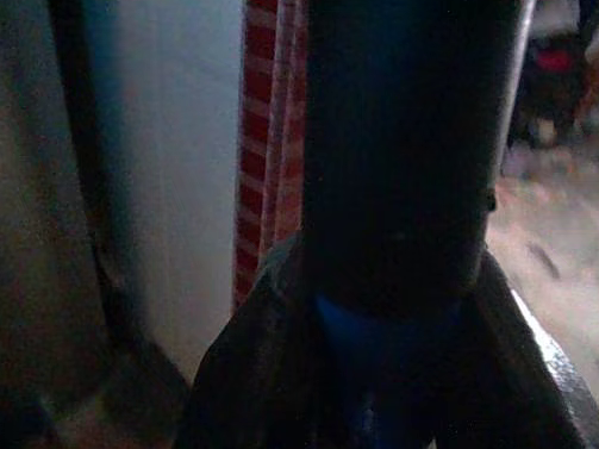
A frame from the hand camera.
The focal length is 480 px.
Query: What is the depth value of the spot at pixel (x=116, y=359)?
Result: 1037 mm
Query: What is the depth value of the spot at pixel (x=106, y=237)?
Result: 1009 mm
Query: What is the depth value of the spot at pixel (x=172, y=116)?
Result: 733 mm
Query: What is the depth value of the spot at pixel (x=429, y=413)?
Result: 74 mm
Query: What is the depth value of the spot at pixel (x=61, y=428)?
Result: 952 mm
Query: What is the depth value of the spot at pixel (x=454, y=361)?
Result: 69 mm
